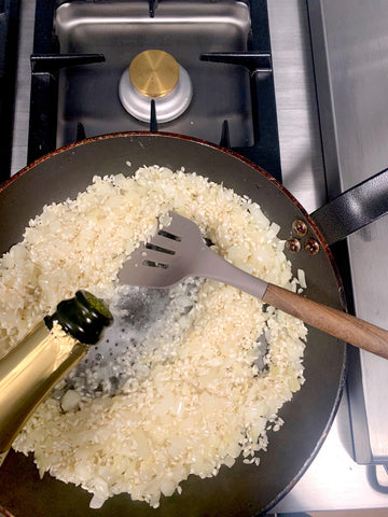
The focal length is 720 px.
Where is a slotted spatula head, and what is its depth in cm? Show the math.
Location: (165, 255)
Opposite edges: (127, 284), (199, 229)
Apparent size = √((199 − 127)² + (284 − 229)²) = 91 px
Actual size ≈ 7.4 cm
Distance from the camera = focal length × actual size ÷ apparent size = 720 × 7.4 ÷ 91 = 58.5 cm
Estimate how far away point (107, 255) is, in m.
0.629
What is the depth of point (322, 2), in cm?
66.5
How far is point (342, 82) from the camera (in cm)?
65.0
